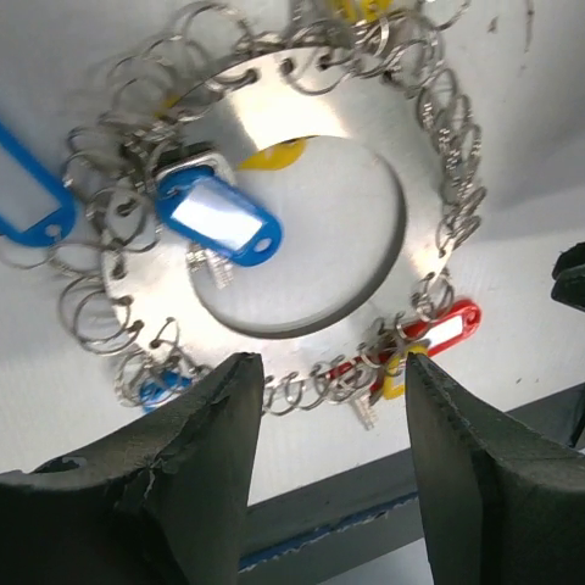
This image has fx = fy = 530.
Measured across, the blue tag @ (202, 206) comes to 23 mm.
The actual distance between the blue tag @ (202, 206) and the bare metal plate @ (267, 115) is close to 37 mm.
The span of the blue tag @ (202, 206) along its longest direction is 49 mm.
